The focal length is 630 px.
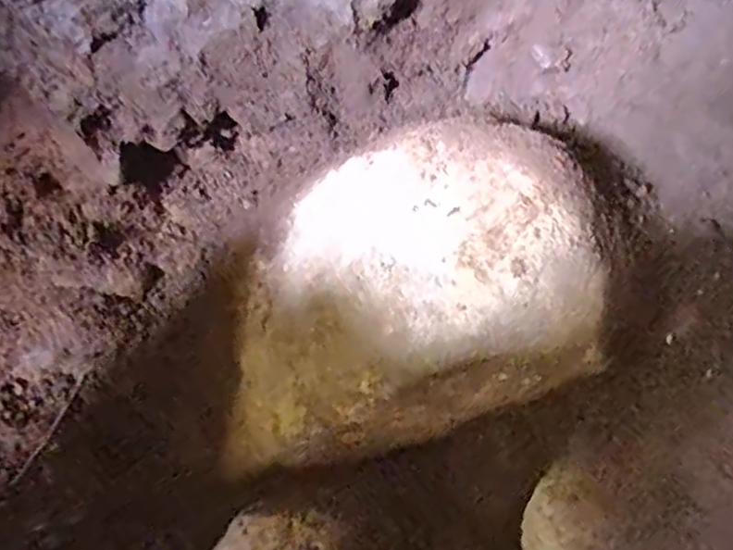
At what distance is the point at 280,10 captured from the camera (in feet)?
1.53

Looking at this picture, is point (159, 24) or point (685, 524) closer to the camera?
point (685, 524)

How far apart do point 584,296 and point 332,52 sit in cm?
26.2

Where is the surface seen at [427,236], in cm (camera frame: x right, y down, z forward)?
(3.9, -2.5, 40.3)

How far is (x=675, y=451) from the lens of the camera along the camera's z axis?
1.314 ft

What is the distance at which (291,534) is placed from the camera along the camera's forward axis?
48.5cm

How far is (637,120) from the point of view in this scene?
18.32 inches

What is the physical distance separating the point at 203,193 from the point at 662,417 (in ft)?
1.42

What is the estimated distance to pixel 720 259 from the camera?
1.478 ft

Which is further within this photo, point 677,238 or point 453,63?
point 453,63

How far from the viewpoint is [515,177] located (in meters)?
0.40

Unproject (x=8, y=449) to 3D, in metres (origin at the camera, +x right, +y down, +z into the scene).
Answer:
(-0.280, 0.137, 0.524)

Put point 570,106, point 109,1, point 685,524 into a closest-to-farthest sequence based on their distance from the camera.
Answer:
point 685,524 < point 109,1 < point 570,106

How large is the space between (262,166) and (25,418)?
287 mm

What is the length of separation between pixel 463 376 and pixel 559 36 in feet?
0.86

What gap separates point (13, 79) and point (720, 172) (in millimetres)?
518

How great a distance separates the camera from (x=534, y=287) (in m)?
0.38

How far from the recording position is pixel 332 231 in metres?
0.47

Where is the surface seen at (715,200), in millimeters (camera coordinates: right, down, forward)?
(259, -55, 452)

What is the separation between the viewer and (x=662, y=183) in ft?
1.56

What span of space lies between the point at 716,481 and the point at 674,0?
315 mm

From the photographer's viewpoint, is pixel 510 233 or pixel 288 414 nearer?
pixel 510 233

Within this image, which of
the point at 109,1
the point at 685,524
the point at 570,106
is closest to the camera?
the point at 685,524
